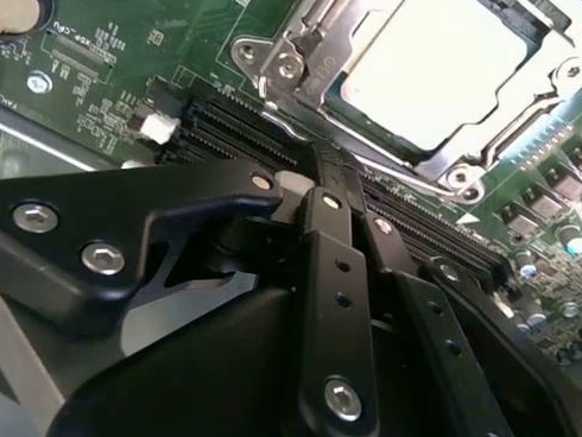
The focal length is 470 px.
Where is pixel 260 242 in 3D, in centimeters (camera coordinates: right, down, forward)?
(-0.7, 0.6, 11.0)

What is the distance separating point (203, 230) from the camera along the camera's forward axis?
105 mm

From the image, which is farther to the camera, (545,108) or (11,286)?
(545,108)

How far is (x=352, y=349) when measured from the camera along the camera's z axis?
0.073 meters

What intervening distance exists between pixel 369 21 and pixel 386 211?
0.072m

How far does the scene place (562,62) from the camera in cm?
13.3

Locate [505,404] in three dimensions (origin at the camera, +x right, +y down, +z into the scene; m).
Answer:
(0.043, 0.037, 0.095)

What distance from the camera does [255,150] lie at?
0.524 feet

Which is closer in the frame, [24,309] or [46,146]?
[24,309]

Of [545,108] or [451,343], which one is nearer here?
[451,343]

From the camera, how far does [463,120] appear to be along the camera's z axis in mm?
145

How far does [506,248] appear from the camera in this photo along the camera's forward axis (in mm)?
188

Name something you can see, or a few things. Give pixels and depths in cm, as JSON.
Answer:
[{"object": "cpu cover", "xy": [454, 166], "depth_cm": 15.8}]

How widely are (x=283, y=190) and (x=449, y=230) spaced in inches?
3.43

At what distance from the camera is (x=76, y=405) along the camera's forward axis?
0.055 m

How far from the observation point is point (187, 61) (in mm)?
145

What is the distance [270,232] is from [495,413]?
5.8cm

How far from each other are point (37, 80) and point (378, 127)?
11.2 cm
